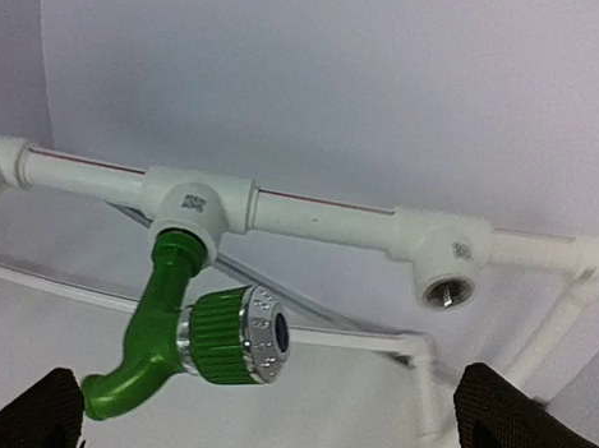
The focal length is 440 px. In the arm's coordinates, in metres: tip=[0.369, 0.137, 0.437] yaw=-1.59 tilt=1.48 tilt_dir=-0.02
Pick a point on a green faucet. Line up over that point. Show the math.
Green faucet: pixel (190, 332)
Where the gripper would land: below the picture
Offset right in the picture: about -0.030 m
Offset up in the picture: about 0.051 m
Picture right, in the arm's axes = (cos(yaw), sin(yaw)) = (cos(-1.59), sin(-1.59)) = (-0.019, -1.000)
Picture up, in the arm's axes = (-sin(yaw), cos(yaw)) = (1.000, -0.019)
Move = offset right * picture right + offset up * picture up = -0.030 * (-0.019, -1.000) + 0.051 * (1.000, -0.019) = (0.052, 0.029) m
Goal = tip + move = (0.369, 0.137) + (0.052, 0.029) = (0.421, 0.166) m
Distance to move = sqrt(0.052^2 + 0.029^2) = 0.060 m
Lined up already (within 0.02 m)? 0.060 >= 0.02, so no
